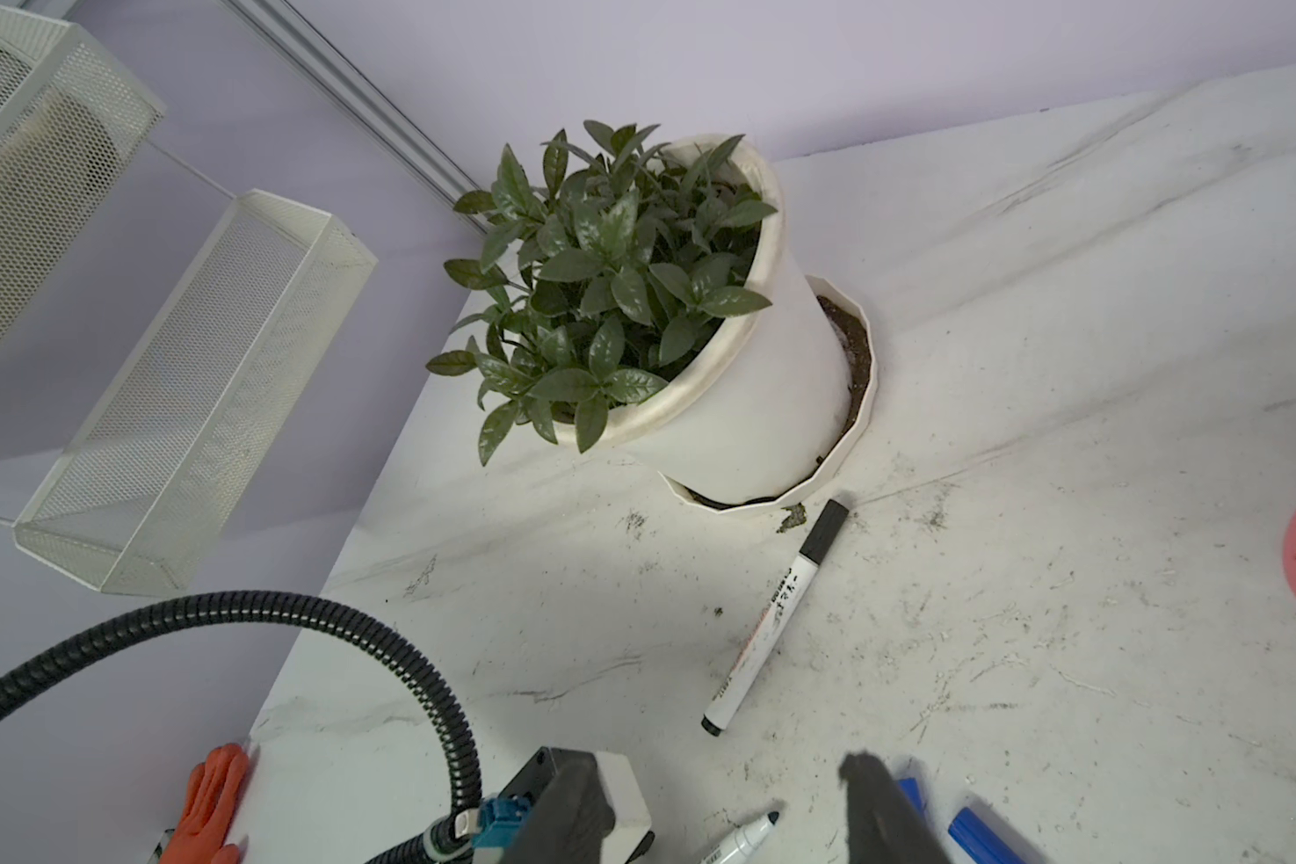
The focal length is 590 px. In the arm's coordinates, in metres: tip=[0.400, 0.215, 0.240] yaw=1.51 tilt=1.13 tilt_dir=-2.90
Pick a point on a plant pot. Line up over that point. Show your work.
Plant pot: at (757, 396)
Spot straight below the gripper: (975, 826)
Gap right in the image ≈ -0.042 m
Gap up in the image ≈ 0.166 m
Image right, in the arm's axes = (cos(yaw), sin(yaw)) = (cos(1.51), sin(1.51)) = (0.061, 0.998)
Image up, in the arm's axes = (-sin(yaw), cos(yaw)) = (-0.998, 0.061)
Move = gap right * image right + gap up * image up = -0.042 * (0.061, 0.998) + 0.166 * (-0.998, 0.061) = (-0.168, -0.032) m
Target = tip + move = (0.400, 0.215) + (-0.168, -0.032) = (0.232, 0.183) m
Length of the move = sqrt((-0.168)^2 + (-0.032)^2) = 0.171 m
Lined up to begin with (within 0.02 m)? 0.171 >= 0.02, so no
